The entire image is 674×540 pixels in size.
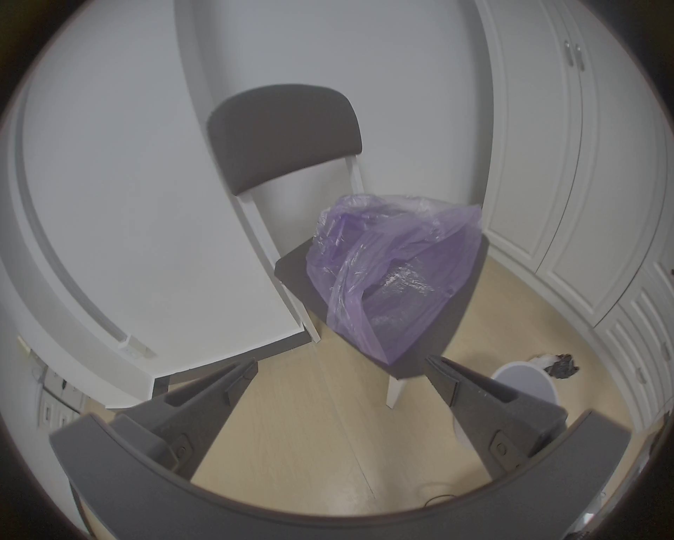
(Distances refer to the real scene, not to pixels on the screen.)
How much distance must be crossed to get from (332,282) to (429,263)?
15.9 centimetres

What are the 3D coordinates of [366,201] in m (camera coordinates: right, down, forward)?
(0.061, -0.145, 0.369)

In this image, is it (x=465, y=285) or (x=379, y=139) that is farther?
(x=379, y=139)

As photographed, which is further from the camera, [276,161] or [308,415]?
[308,415]

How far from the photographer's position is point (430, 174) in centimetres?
79.3

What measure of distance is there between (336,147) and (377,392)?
2.434 feet

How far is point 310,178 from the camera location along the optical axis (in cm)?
63.0

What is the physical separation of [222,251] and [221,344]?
382 mm

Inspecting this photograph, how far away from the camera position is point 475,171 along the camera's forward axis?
2.863 feet

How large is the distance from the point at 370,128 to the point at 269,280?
2.167 feet

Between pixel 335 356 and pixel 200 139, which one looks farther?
pixel 335 356

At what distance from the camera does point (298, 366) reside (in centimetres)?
64.4

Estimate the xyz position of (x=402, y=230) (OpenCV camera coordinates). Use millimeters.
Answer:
(101, -62, 275)

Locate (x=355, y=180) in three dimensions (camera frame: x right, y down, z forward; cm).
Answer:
(5.5, -27.6, 52.9)

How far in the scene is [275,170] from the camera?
344mm

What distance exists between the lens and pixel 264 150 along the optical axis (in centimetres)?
30.9

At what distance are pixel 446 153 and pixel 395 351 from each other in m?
1.003

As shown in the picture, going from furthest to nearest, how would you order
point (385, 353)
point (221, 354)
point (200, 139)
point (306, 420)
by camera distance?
point (221, 354) > point (306, 420) > point (200, 139) > point (385, 353)

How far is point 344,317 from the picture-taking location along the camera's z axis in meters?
0.230

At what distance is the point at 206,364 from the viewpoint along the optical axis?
0.597m

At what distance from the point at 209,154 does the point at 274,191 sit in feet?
1.103

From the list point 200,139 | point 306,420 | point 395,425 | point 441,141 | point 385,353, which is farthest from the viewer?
point 441,141

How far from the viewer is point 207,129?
236mm
